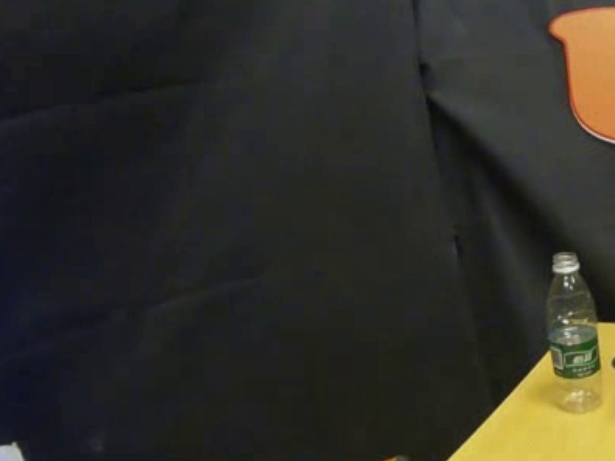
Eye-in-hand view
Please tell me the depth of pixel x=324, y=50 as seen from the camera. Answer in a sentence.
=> I'd estimate 79.7 cm.
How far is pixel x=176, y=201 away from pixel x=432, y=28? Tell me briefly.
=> Approximately 56.1 cm.
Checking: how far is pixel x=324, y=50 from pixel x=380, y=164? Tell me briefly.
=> Best guess: 24.2 cm.
